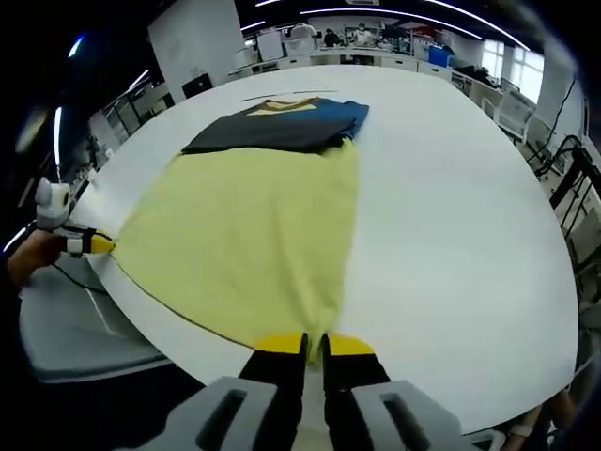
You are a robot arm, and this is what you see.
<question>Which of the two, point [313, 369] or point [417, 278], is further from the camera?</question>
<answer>point [417, 278]</answer>
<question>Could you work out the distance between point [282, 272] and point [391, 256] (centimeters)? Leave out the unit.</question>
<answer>8.0</answer>
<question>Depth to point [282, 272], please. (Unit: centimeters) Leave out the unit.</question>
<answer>14.0</answer>
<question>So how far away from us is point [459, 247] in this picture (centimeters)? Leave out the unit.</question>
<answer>12.9</answer>
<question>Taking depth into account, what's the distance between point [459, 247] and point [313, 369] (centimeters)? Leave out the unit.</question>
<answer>14.4</answer>
